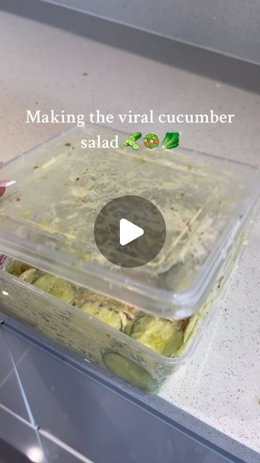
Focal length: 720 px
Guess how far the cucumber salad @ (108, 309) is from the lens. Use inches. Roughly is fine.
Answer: It's roughly 23 in from the lens.
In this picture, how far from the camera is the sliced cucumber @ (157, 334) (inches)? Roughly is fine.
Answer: Its depth is about 23 in.
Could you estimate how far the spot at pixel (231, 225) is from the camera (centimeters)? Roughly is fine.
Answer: I'd say 61 cm.
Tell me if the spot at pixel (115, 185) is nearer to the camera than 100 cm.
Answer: Yes
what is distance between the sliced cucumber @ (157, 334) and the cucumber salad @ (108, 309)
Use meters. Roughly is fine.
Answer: Roughly 0.05 m in a straight line.
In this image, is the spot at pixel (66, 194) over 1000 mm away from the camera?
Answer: No
